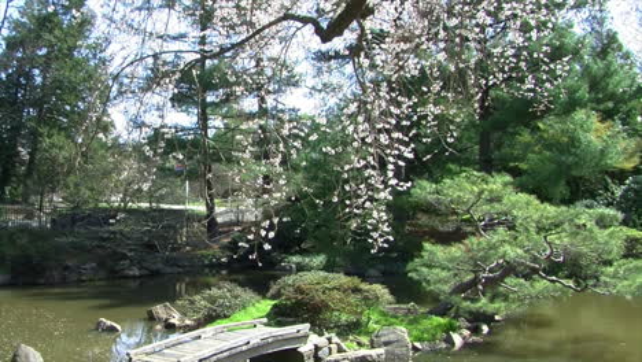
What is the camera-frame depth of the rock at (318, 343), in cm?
846.1
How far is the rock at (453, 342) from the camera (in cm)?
924.2
